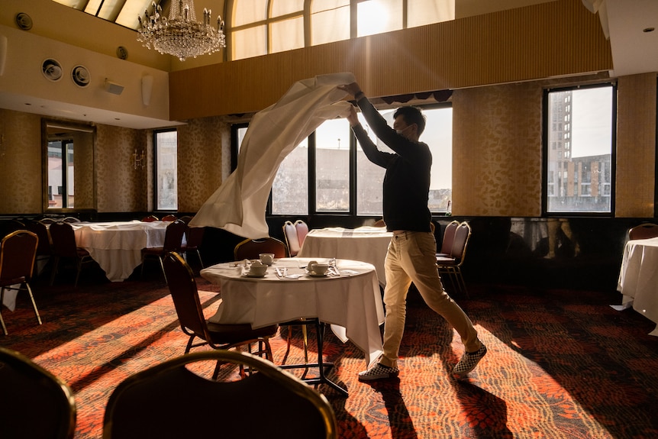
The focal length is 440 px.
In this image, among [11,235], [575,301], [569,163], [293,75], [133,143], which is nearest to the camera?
[11,235]

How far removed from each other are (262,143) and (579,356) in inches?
114

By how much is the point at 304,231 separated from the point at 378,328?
3927 millimetres

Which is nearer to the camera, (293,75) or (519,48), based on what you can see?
(519,48)

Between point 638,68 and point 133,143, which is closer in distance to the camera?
point 638,68

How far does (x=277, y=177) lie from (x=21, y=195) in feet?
15.7

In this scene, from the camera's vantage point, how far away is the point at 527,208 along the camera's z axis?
6.63 m

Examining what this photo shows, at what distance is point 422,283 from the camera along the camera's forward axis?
270 centimetres

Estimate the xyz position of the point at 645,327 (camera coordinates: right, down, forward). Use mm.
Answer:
(3017, 1026, 4195)

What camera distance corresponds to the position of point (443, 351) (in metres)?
3.57

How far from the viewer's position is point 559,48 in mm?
6012

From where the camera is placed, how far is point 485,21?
6.44 meters

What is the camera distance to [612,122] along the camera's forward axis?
6.29 meters

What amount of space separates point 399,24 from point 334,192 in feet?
10.4

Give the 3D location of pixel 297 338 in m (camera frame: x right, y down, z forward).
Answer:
(-0.29, 1.09, 4.02)

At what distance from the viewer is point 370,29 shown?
7816 millimetres

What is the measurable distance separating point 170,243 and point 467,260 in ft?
15.1

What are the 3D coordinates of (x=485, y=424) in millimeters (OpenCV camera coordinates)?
(840, 1099, 2355)

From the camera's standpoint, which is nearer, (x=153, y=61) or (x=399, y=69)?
(x=399, y=69)

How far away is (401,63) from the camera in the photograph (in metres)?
7.10

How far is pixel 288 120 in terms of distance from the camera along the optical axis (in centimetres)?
251

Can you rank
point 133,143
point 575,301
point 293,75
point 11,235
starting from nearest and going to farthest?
point 11,235, point 575,301, point 293,75, point 133,143

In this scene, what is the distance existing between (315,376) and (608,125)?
5.80m
